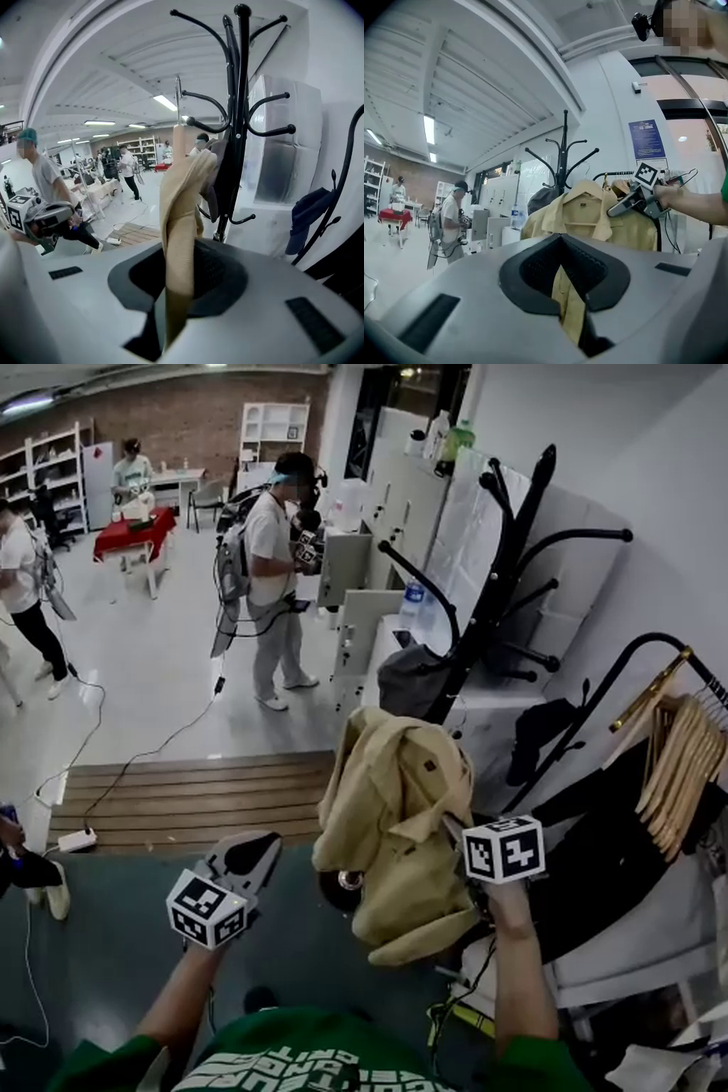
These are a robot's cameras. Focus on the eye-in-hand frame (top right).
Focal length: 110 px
The jacket seen at (x=591, y=214) and point (x=483, y=225): distance?
Approximately 4.8 feet.
Is the jacket seen at (x=591, y=214) nearer the camera than point (x=629, y=202), or is it the reverse?
Point (x=629, y=202).
At what distance from the camera does point (x=500, y=95) appear?
Approximately 4.0 feet.
What is the depth value of point (x=493, y=147)?
Approximately 9.3 feet.
